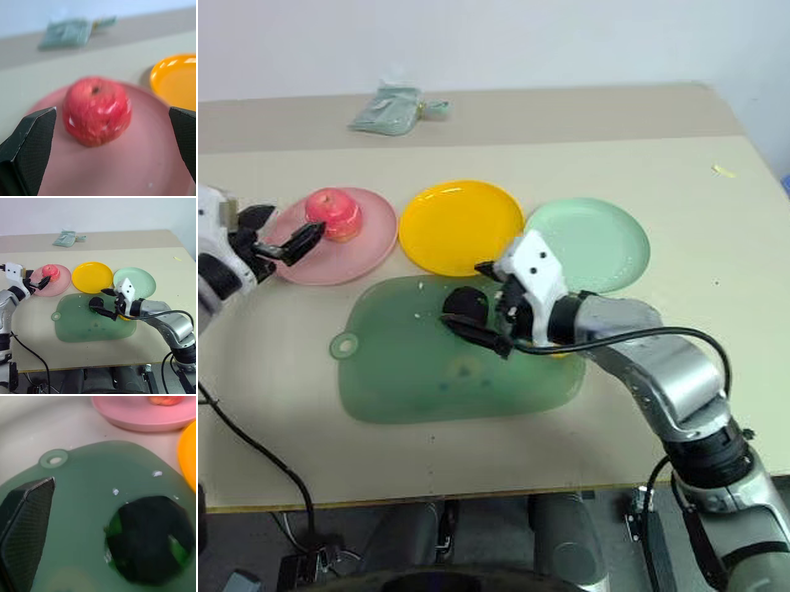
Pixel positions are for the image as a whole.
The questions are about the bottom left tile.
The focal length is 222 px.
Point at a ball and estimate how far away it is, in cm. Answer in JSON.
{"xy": [152, 541], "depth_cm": 14.2}
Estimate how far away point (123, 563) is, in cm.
14.4
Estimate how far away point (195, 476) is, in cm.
23.2
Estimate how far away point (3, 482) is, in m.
0.262
